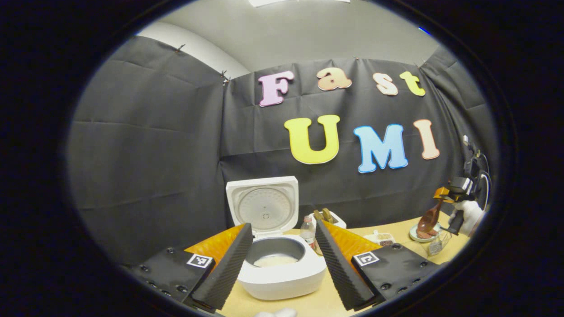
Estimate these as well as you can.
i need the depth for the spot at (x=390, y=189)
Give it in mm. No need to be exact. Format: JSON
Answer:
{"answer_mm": 711}
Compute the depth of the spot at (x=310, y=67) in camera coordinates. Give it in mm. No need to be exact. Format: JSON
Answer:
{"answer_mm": 933}
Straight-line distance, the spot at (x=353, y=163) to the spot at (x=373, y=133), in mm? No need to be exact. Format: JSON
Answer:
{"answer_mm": 259}
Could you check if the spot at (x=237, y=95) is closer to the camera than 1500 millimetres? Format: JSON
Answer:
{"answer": true}
